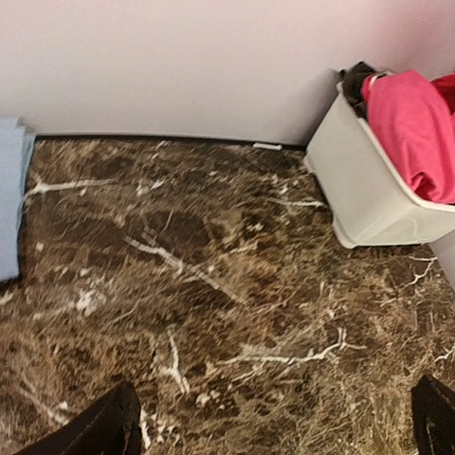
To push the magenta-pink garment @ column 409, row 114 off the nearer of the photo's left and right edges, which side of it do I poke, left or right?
left
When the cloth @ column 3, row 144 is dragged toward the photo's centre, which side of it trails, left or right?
left
